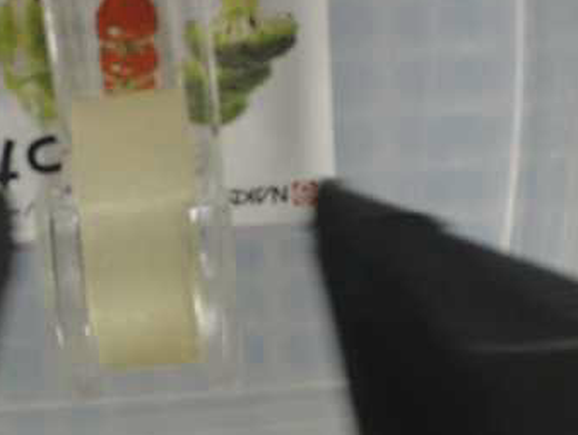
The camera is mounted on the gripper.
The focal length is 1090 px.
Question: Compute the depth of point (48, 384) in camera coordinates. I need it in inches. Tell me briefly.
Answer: Along the camera's viewing axis, point (48, 384) is 7.7 in out.

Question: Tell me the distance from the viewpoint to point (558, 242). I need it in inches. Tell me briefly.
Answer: The estimated depth of point (558, 242) from the camera is 7.7 in.

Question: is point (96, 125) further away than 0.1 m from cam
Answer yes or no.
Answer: Yes

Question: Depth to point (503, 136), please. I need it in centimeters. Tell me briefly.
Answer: Seen from the camera, point (503, 136) lies at a depth of 18.7 cm.

